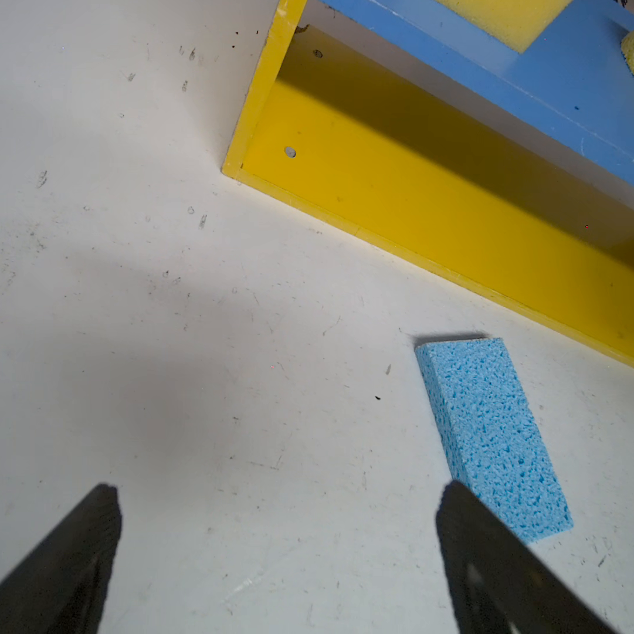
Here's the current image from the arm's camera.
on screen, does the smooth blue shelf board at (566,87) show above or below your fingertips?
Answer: The smooth blue shelf board at (566,87) appears above the fingertips in the shot.
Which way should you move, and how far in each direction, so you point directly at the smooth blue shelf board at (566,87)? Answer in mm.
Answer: That's 157 millimeters to the right and 76 millimeters up.
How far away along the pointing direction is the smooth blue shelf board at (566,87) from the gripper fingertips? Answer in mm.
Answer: 172 millimeters from the fingertips.
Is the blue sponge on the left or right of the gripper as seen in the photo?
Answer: I'm going with right.
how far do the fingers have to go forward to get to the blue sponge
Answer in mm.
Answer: I'd say 122 millimeters.
